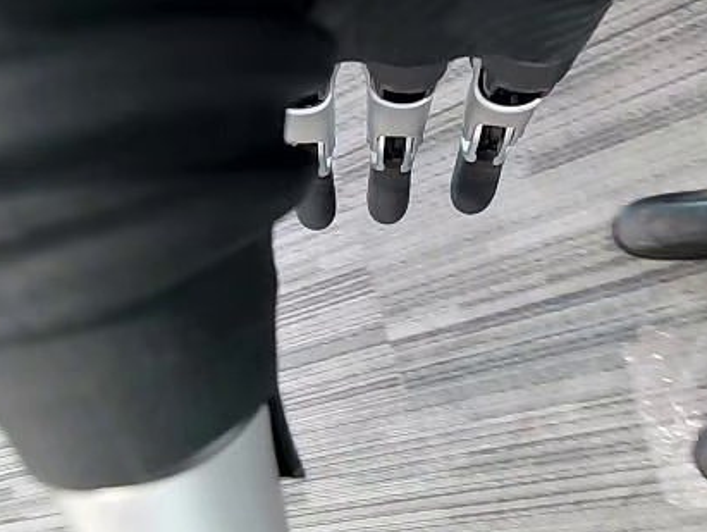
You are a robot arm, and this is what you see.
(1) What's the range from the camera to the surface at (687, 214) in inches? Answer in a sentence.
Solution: I'd estimate 19.9 inches.
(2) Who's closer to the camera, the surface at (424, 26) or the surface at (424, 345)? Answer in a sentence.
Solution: The surface at (424, 26) is in front.
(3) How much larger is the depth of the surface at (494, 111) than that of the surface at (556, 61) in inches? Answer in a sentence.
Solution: It's 1.2 inches farther away.
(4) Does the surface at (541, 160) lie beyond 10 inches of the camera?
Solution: Yes.
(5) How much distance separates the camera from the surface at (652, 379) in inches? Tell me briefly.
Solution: Depth: 21.0 inches.
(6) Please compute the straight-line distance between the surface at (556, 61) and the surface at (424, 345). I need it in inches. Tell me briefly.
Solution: Roughly 20.8 inches in a straight line.
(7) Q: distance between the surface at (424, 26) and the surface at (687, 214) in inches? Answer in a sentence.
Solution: It comes to 20.7 inches.
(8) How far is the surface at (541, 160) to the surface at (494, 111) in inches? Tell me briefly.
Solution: approx 18.2 inches
